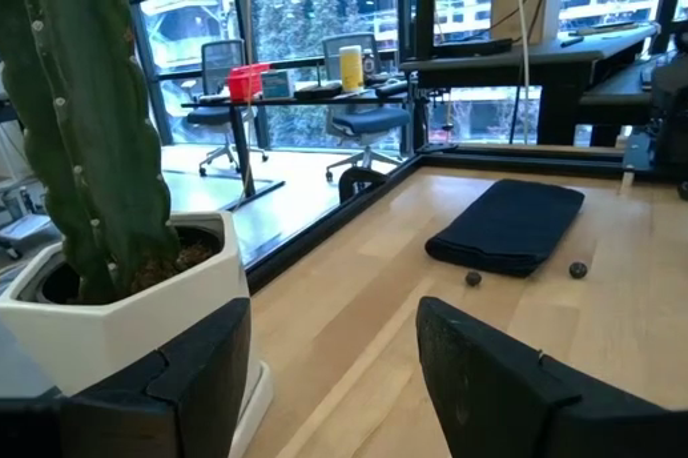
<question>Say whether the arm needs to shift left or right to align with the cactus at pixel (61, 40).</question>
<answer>left</answer>
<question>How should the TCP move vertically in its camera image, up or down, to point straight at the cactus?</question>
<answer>up</answer>
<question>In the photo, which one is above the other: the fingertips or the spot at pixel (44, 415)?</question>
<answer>the fingertips</answer>
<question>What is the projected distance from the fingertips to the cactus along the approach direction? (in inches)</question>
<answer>4.5 inches</answer>
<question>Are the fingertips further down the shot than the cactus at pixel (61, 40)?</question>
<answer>yes</answer>
